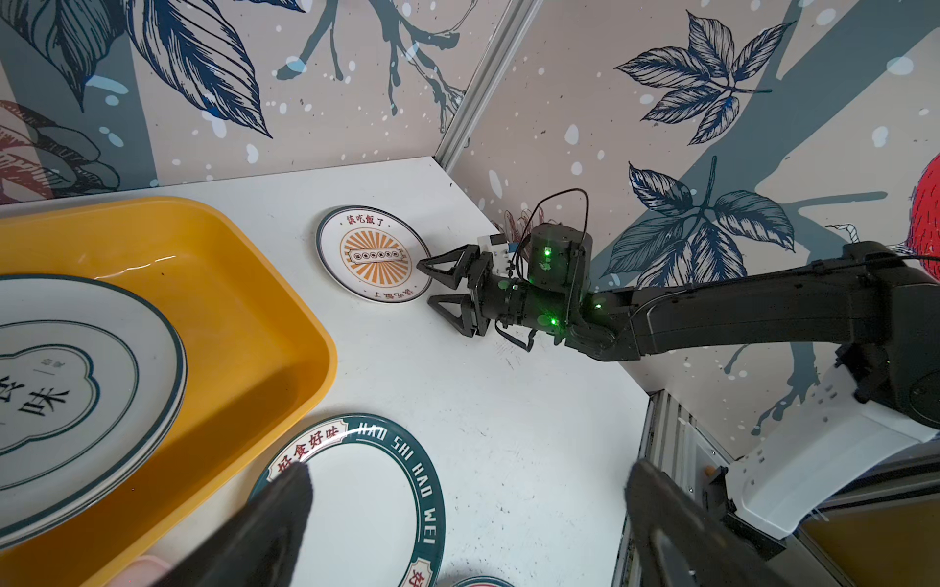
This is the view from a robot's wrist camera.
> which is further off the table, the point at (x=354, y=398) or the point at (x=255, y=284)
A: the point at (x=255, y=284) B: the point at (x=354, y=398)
A
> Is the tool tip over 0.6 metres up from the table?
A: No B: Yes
A
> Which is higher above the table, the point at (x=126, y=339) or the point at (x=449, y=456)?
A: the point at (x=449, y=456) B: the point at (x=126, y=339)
B
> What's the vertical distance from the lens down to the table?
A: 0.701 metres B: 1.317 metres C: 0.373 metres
C
